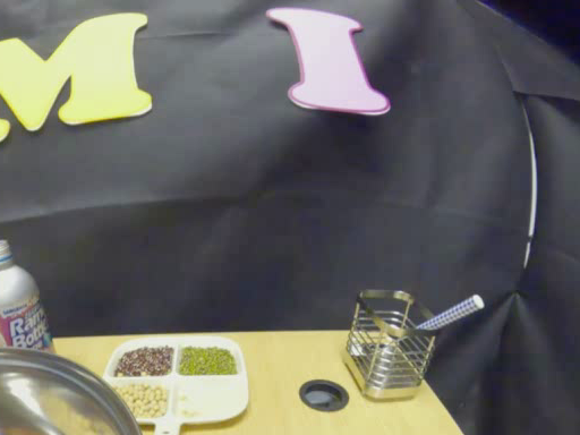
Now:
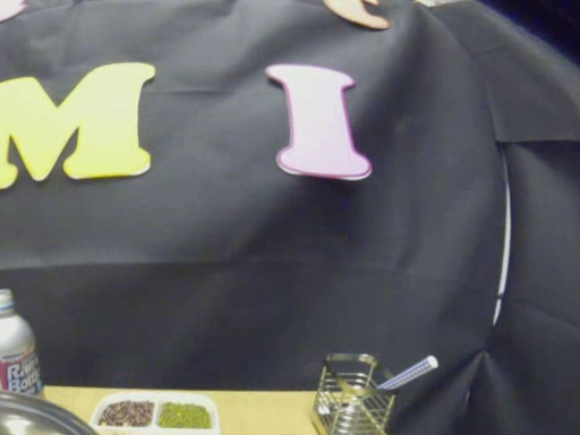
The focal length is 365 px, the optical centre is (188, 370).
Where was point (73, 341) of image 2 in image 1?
[80, 288]
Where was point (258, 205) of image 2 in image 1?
[271, 137]
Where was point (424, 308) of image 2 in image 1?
[453, 247]
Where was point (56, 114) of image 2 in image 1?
[45, 67]
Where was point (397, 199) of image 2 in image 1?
[418, 138]
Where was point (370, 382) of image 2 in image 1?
[407, 321]
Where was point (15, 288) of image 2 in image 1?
[12, 238]
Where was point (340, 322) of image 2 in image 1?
[367, 259]
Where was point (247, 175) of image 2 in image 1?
[257, 108]
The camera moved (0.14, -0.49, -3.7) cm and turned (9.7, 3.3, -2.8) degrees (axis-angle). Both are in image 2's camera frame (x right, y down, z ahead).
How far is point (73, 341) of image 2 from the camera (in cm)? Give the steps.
Same point in image 1: (80, 288)
Lens distortion: too large to triangulate
Depth: about 66.6 cm
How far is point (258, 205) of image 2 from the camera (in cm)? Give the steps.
Same point in image 1: (271, 137)
Lens distortion: too large to triangulate
Depth: about 54.6 cm
